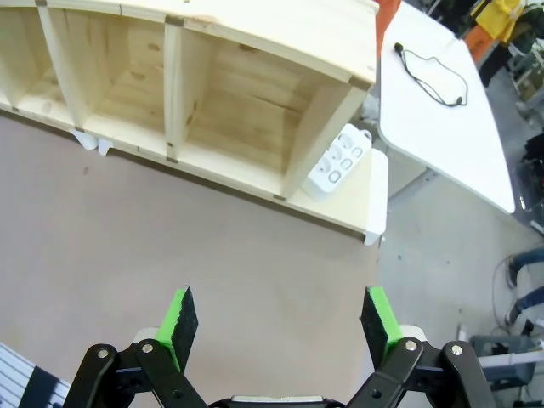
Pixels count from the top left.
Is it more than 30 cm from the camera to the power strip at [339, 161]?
Yes
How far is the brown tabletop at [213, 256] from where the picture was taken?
50.8 cm from the camera.
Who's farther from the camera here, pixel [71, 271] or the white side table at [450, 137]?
I'd go with the white side table at [450, 137].
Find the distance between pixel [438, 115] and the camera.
89.7 cm from the camera.
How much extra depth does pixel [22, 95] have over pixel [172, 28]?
Roughly 16.6 cm farther from the camera.
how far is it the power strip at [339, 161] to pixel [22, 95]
My estimate is 65.1 cm.
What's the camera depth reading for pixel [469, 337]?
It's 162.7 cm away.
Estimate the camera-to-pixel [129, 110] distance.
I'd estimate 49.6 cm.
